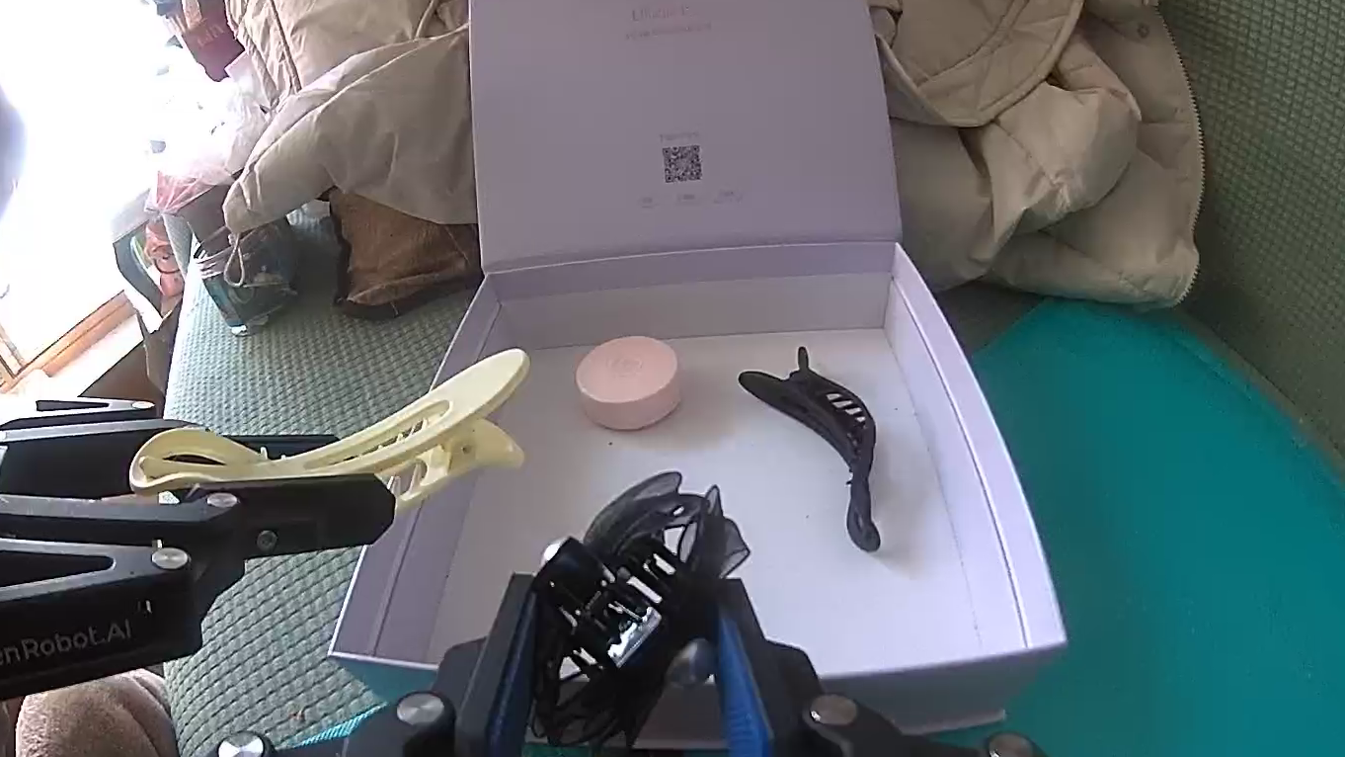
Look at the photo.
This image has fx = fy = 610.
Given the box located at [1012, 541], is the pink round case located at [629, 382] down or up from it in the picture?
up

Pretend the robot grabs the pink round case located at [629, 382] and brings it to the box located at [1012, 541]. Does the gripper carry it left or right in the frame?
right

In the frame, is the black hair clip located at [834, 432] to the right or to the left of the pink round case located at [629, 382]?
right

